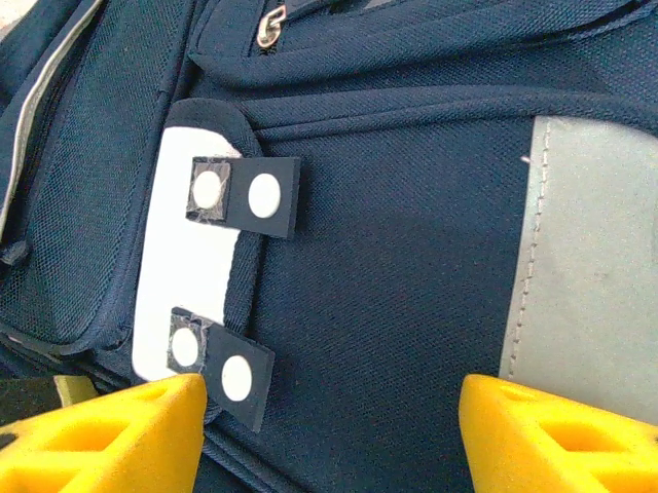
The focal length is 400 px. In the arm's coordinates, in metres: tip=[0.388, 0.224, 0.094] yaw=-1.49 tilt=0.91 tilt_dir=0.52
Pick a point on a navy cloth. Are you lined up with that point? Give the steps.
Navy cloth: pixel (405, 102)
Where the gripper would land if it went straight down: (369, 393)
Offset right in the image: about 0.020 m
Offset up in the image: about 0.079 m
Image right, in the arm's axes = (cos(yaw), sin(yaw)) = (cos(-1.49), sin(-1.49)) = (0.081, -0.997)
Image up, in the arm's axes = (-sin(yaw), cos(yaw)) = (0.997, 0.081)
Move = offset right * image right + offset up * image up = 0.020 * (0.081, -0.997) + 0.079 * (0.997, 0.081) = (0.080, -0.014) m
Target = tip + move = (0.388, 0.224) + (0.080, -0.014) = (0.468, 0.210) m
Length of the move = sqrt(0.080^2 + (-0.014)^2) = 0.081 m
Lined up (within 0.02 m)? 0.081 >= 0.02, so no
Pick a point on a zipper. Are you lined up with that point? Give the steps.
Zipper: pixel (37, 92)
Where the gripper would land if it went straight down: (369, 393)
Offset right in the image: about -0.189 m
Offset up in the image: about 0.159 m
Image right, in the arm's axes = (cos(yaw), sin(yaw)) = (cos(-1.49), sin(-1.49)) = (0.081, -0.997)
Image up, in the arm's axes = (-sin(yaw), cos(yaw)) = (0.997, 0.081)
Move = offset right * image right + offset up * image up = -0.189 * (0.081, -0.997) + 0.159 * (0.997, 0.081) = (0.143, 0.201) m
Target = tip + move = (0.388, 0.224) + (0.143, 0.201) = (0.531, 0.425) m
Length of the move = sqrt(0.143^2 + 0.201^2) = 0.247 m
Lined up (within 0.02 m)? 0.247 >= 0.02, so no
